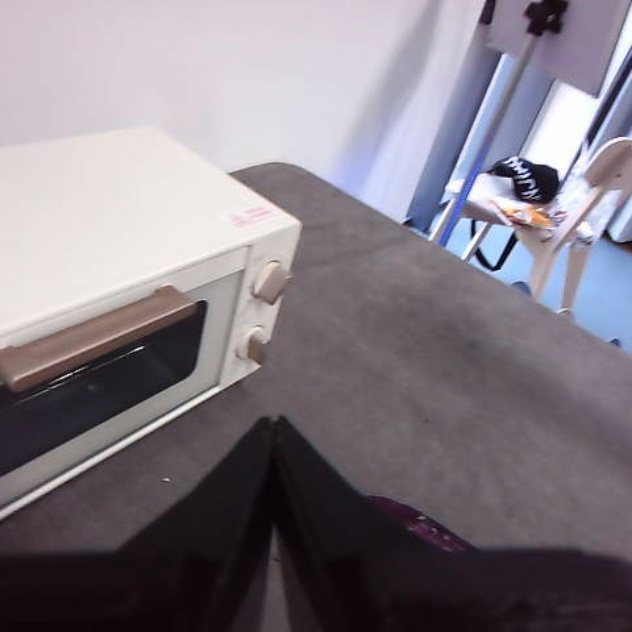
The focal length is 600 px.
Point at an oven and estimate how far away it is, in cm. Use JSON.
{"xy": [53, 263], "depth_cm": 39.3}
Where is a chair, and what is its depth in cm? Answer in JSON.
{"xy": [626, 159], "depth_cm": 160.3}
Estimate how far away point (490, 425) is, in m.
0.667
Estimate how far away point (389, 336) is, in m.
0.760
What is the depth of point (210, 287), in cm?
47.0
